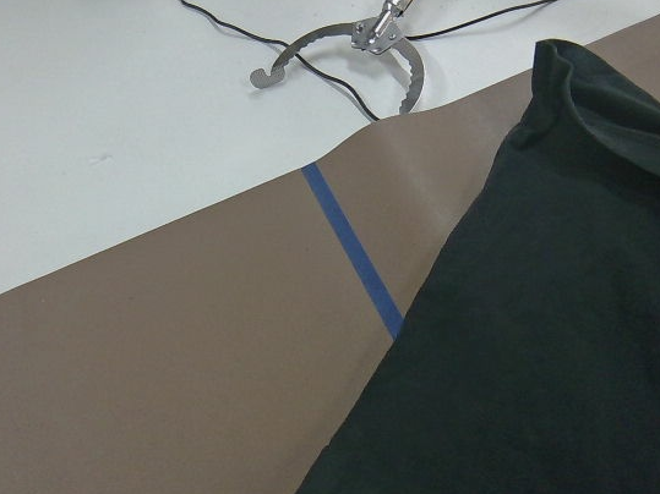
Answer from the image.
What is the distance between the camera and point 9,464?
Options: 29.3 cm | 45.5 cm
29.3 cm
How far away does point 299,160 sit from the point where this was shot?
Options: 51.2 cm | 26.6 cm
51.2 cm
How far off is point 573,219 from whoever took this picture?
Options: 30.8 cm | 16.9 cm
30.8 cm
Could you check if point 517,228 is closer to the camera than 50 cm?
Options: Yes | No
Yes
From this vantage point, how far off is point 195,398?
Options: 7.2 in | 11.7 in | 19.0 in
11.7 in
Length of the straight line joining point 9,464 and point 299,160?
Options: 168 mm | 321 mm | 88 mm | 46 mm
321 mm
